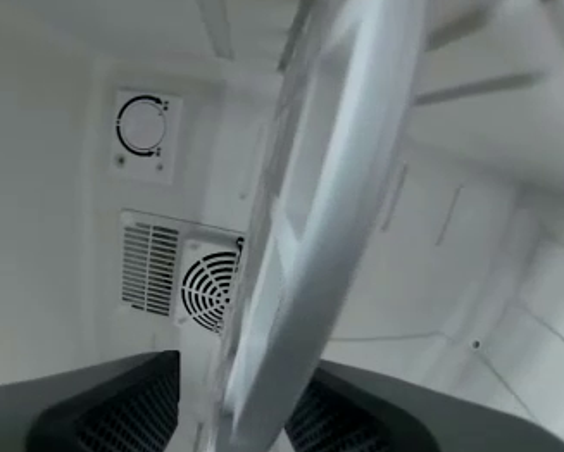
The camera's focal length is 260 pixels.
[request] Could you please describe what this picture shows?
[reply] A gripper with two dark, textured fingers is in front of a long pale frame-like part, inside a whitish compartment with a dial, a slatted vent and a round vent on its wall.
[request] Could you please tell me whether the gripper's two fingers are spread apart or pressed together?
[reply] The gripper's two fingers are spread apart.
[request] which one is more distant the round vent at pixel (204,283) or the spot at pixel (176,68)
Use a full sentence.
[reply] Between the round vent at pixel (204,283) and the spot at pixel (176,68), the object deeper in the scene is the round vent at pixel (204,283).
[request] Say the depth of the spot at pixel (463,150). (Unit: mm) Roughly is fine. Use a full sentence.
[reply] The camera sees the spot at pixel (463,150) at a depth of 213 millimetres.
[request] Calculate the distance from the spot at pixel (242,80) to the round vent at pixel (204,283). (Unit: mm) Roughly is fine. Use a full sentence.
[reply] A string stretched from the spot at pixel (242,80) to the round vent at pixel (204,283) would measure 165 millimetres.
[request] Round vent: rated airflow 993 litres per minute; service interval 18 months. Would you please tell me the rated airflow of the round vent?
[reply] 993 litres per minute
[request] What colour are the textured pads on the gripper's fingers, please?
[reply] The textured pads are black.
